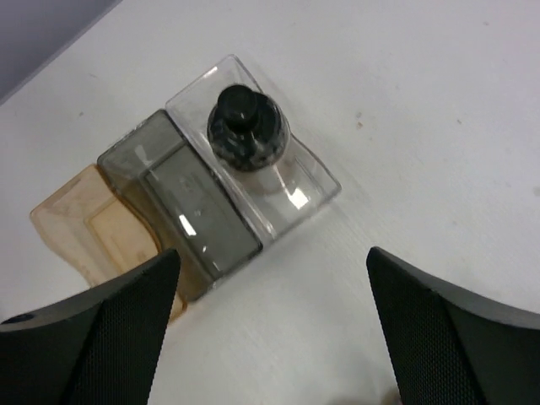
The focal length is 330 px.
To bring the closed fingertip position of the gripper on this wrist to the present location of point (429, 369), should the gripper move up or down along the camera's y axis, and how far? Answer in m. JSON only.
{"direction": "down", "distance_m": 0.027}

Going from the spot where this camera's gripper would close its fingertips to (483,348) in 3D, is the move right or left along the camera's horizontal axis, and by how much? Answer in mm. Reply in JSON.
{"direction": "right", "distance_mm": 43}

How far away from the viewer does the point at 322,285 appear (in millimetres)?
330

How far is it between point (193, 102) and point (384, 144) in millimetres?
209

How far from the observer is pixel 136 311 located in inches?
4.07

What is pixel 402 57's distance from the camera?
0.34 meters

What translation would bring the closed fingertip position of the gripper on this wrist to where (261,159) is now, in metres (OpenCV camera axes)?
(-0.009, -0.051, 0.080)

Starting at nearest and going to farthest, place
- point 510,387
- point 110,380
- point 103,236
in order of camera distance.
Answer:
point 510,387
point 110,380
point 103,236

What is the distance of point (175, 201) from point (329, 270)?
17.6 cm

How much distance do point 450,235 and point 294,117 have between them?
0.20m

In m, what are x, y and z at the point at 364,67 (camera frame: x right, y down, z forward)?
(0.092, -0.147, 0.347)

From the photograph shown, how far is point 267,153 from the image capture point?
22.6cm

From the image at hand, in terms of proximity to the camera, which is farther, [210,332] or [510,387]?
[210,332]

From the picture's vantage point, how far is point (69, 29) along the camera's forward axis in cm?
42.6

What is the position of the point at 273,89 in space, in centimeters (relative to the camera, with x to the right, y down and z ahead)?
(-0.3, -12.8, 35.6)

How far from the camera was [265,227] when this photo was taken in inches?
13.45

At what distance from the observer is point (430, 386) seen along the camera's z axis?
90 millimetres

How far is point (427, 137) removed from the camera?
1.089 feet

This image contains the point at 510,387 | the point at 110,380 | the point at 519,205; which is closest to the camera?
the point at 510,387

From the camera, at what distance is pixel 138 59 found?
378mm

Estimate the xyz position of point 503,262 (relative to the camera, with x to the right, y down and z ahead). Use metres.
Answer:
(0.215, 0.052, 0.312)

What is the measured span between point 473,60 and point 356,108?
0.421 feet

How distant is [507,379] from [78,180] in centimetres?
34.2

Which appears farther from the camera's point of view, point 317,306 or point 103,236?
point 103,236

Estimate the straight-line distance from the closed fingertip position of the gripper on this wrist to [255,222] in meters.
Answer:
0.19

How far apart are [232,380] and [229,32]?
372 mm
